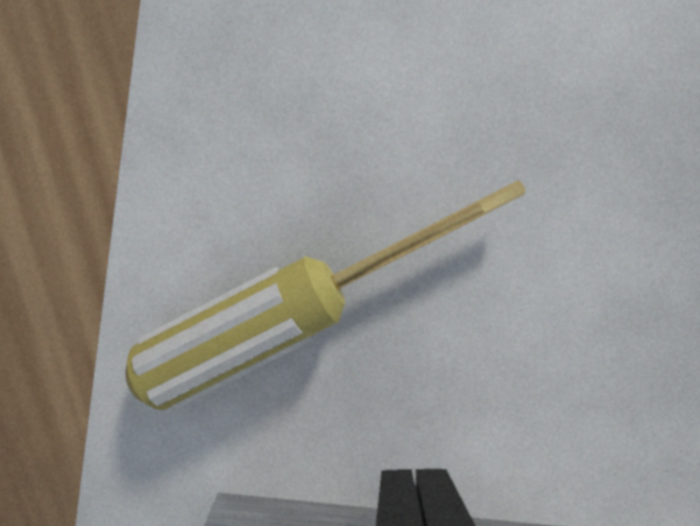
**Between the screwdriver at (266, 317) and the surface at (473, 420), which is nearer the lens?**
The screwdriver at (266, 317) is closer to the camera.

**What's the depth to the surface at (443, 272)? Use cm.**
Estimated at 11.5cm.

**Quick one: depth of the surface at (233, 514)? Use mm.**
Around 121mm.

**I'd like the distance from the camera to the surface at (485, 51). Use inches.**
4.1in or so.

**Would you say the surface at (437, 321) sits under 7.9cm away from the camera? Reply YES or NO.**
NO

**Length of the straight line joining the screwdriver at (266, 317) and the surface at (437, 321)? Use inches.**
About 1.7in.

